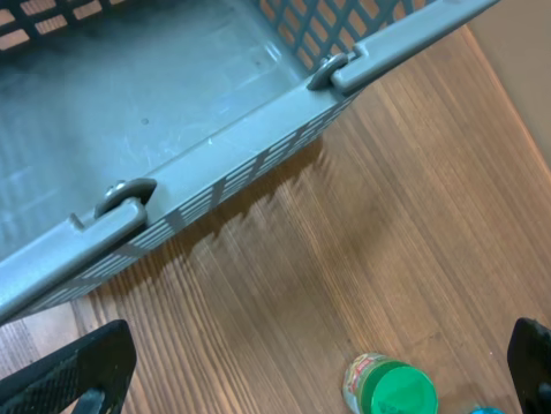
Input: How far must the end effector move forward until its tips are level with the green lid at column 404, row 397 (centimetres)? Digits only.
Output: 15.4
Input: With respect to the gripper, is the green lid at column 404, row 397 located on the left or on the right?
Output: right
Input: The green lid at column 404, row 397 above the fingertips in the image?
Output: no
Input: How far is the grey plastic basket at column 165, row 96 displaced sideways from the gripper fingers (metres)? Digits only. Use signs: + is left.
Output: 0.166
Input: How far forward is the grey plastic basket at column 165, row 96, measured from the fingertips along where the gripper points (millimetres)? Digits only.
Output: 331
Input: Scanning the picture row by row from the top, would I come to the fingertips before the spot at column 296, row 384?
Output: yes
